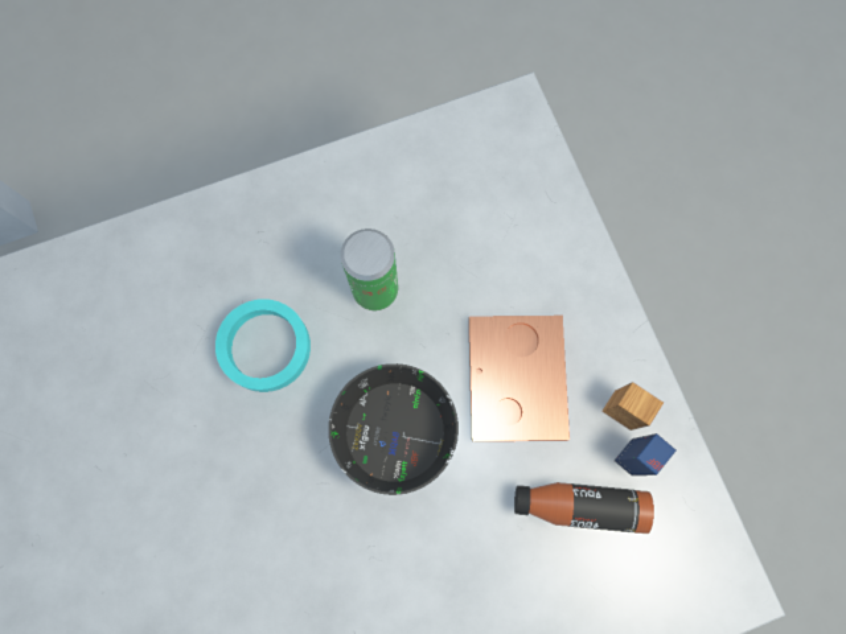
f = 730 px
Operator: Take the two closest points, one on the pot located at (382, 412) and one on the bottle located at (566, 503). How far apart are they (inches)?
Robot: 3.1 inches
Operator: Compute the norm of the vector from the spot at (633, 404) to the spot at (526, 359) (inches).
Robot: 5.0 inches
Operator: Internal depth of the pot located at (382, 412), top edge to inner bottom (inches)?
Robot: 2.2 inches
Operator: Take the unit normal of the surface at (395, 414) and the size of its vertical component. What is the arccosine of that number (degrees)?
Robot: 0°
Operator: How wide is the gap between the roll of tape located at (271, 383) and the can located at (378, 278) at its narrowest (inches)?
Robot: 2.5 inches
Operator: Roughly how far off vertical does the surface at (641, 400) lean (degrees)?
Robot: 90°
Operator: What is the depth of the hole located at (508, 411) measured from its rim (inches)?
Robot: 0.5 inches
